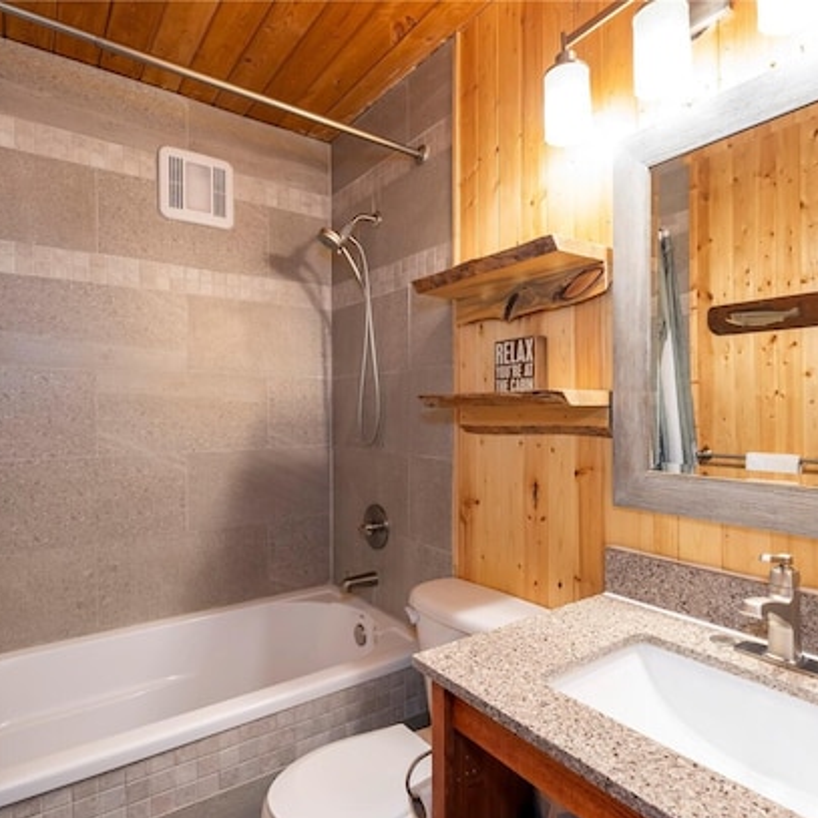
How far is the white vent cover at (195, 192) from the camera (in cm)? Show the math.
Endpoints: (195, 152), (195, 224)
True size ≈ 26.8 cm
Size in pixels = 224 - 152 = 72 px
Focal length ≈ 580 px
Depth = focal length · true size / size in pixels = 580 · 26.8 / 72 = 215.9 cm
